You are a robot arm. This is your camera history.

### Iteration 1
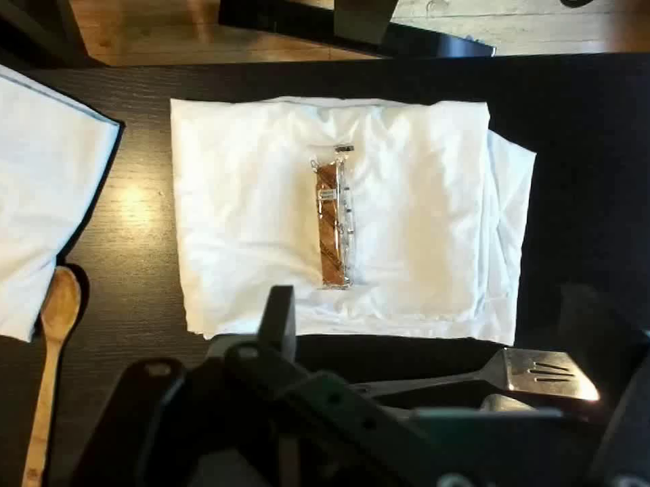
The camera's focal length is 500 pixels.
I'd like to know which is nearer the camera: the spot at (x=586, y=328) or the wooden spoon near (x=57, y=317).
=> The spot at (x=586, y=328).
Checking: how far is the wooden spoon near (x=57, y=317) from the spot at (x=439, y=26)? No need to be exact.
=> 1090 mm.
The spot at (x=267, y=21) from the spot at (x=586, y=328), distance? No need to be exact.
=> 1171 mm.
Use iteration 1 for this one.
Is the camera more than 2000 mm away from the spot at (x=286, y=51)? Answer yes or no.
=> No.

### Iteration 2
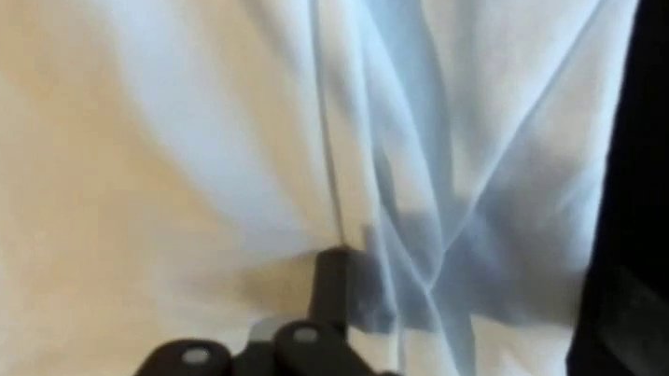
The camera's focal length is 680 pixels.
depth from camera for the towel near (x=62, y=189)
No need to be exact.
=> 172 mm.
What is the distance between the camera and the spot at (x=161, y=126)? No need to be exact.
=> 157 mm.
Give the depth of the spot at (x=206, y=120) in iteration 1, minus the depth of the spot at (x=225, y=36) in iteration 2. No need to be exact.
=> 376 mm.

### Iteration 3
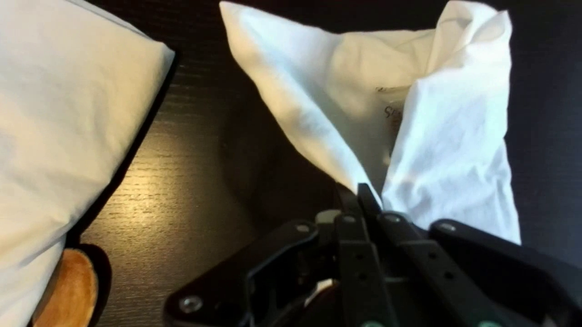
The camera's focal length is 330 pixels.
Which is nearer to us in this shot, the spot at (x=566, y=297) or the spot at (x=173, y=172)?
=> The spot at (x=566, y=297).
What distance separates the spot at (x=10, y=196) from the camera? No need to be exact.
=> 241 mm.
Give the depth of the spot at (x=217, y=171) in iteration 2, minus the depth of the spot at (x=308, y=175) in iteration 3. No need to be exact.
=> -119 mm.
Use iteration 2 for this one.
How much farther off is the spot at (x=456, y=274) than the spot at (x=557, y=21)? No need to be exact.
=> 27 mm.
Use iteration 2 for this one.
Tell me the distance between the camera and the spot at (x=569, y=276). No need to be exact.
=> 162 mm.
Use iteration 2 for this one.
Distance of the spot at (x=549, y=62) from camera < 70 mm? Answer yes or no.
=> No.
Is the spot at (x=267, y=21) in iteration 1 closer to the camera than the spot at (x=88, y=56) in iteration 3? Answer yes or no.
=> No.
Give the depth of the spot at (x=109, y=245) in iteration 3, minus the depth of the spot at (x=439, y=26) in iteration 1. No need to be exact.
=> -969 mm.
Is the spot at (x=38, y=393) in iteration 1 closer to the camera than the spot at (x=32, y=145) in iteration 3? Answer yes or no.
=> No.
